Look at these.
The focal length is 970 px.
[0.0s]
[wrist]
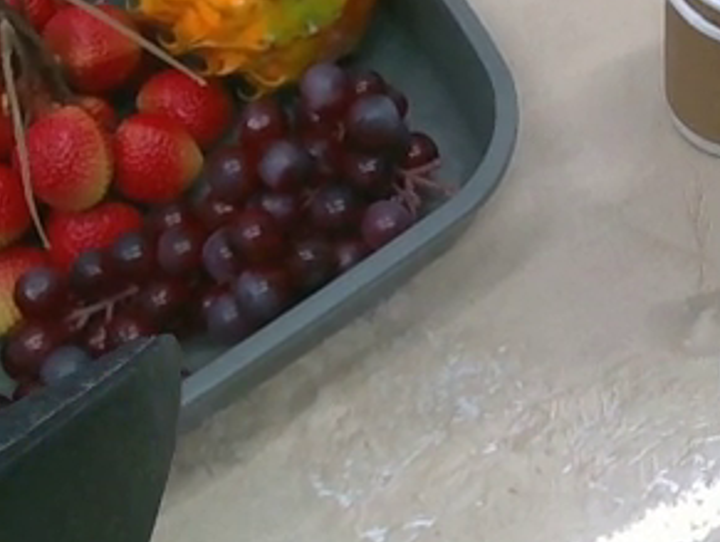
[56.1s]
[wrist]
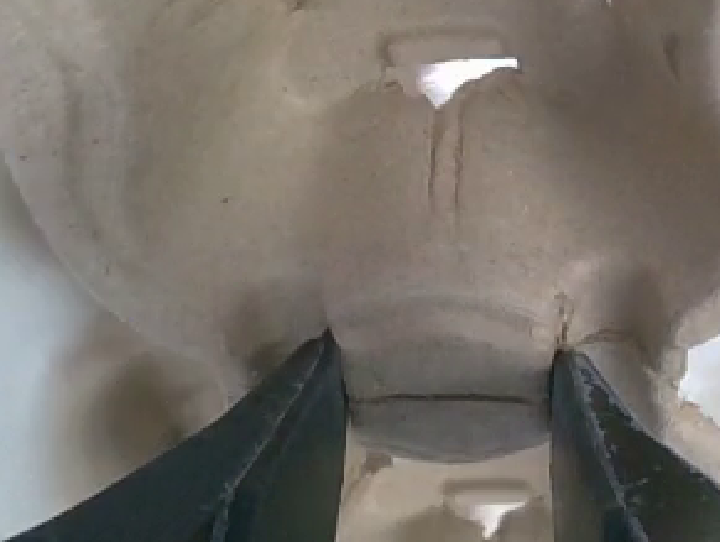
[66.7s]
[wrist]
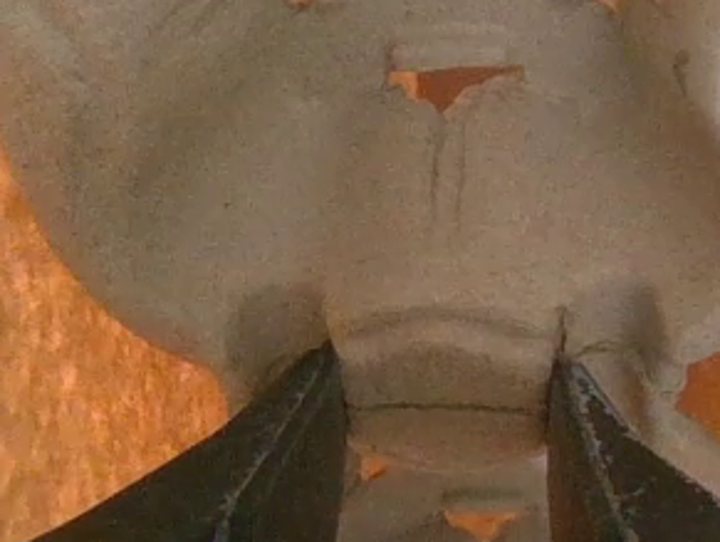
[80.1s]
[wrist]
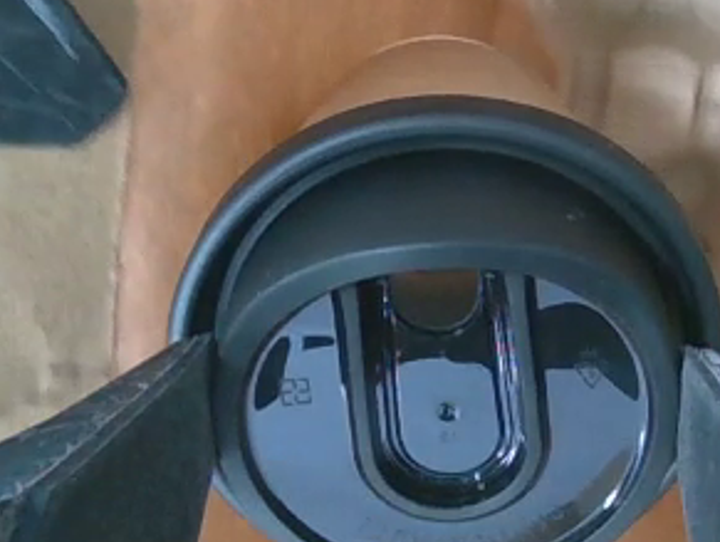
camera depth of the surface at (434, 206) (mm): 130
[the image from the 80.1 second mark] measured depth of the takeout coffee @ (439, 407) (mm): 143
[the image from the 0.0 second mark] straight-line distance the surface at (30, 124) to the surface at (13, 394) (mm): 105
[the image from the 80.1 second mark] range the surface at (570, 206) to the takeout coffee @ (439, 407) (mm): 35
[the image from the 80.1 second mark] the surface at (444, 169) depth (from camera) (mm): 136
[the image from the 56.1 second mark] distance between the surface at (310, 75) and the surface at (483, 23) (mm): 28
